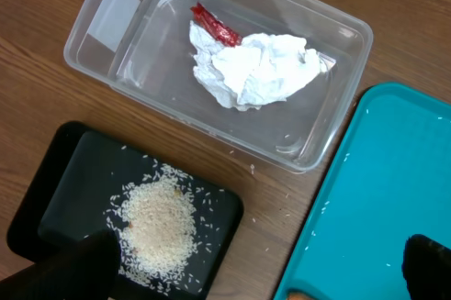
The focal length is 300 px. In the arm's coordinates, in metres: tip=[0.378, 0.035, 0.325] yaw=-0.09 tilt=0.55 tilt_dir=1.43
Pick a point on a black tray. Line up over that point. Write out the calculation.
Black tray: pixel (89, 164)
Spot straight below the gripper: (255, 185)
Error right in the image ≈ -0.236 m
Error up in the image ≈ 0.027 m
Image right, in the arm's axes = (cos(yaw), sin(yaw)) = (cos(-0.09), sin(-0.09)) = (0.996, -0.090)
Image up, in the arm's axes = (-sin(yaw), cos(yaw)) = (0.090, 0.996)
Move = error right * image right + error up * image up = -0.236 * (0.996, -0.090) + 0.027 * (0.090, 0.996) = (-0.233, 0.048) m
Target = tip + move = (0.378, 0.035) + (-0.233, 0.048) = (0.145, 0.083) m
Length of the move = sqrt((-0.233)^2 + 0.048^2) = 0.238 m
Lined up already (within 0.02 m)? 0.238 >= 0.02, so no
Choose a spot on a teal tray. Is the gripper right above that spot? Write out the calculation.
Teal tray: pixel (436, 175)
Spot straight below the gripper: (255, 185)
Error right in the image ≈ 0.258 m
Error up in the image ≈ 0.017 m
Image right, in the arm's axes = (cos(yaw), sin(yaw)) = (cos(-0.09), sin(-0.09)) = (0.996, -0.090)
Image up, in the arm's axes = (-sin(yaw), cos(yaw)) = (0.090, 0.996)
Move = error right * image right + error up * image up = 0.258 * (0.996, -0.090) + 0.017 * (0.090, 0.996) = (0.258, -0.006) m
Target = tip + move = (0.378, 0.035) + (0.258, -0.006) = (0.636, 0.029) m
Length of the move = sqrt(0.258^2 + (-0.006)^2) = 0.258 m
Lined up (within 0.02 m)? 0.258 >= 0.02, so no
